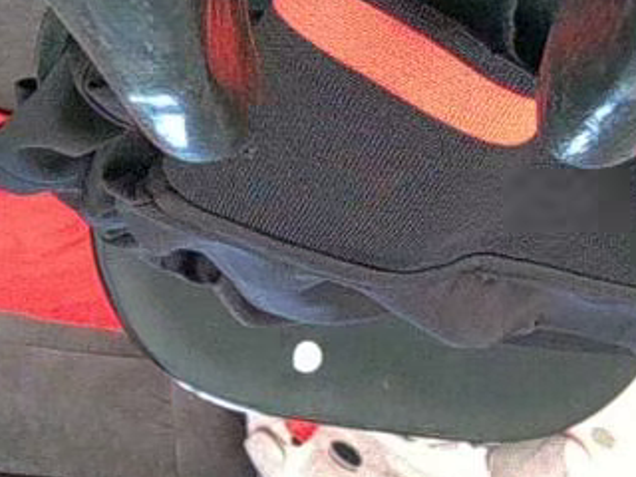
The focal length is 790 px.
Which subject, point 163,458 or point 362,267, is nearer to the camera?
point 362,267

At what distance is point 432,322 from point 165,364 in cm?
33.8

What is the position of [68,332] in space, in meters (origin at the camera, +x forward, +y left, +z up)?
(1.045, 0.319, -0.120)

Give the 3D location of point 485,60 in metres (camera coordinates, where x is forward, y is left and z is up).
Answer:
(0.162, -0.035, 0.037)

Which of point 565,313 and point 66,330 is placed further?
point 66,330

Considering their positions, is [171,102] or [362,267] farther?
[362,267]

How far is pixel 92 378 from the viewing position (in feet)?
3.472

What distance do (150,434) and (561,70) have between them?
1.058 m

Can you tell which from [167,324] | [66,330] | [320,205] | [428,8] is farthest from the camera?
[66,330]

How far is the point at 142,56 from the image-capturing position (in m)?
0.074

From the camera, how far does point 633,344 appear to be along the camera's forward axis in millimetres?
309

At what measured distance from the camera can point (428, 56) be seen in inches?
6.43

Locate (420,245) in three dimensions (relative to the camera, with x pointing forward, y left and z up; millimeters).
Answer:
(214, -28, -2)

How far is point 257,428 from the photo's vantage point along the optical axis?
1.042 metres

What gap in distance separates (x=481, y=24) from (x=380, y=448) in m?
0.871

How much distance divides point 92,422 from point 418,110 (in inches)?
38.59

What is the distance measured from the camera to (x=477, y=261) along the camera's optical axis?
22.5 centimetres

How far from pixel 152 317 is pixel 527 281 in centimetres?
35.5

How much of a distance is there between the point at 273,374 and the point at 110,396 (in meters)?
0.600

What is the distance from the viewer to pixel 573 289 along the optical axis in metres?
0.249

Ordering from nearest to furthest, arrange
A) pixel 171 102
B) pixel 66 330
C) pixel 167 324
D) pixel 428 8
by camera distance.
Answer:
pixel 171 102, pixel 428 8, pixel 167 324, pixel 66 330

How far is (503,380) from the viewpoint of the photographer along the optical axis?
54.0 centimetres

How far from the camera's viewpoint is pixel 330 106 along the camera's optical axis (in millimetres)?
178
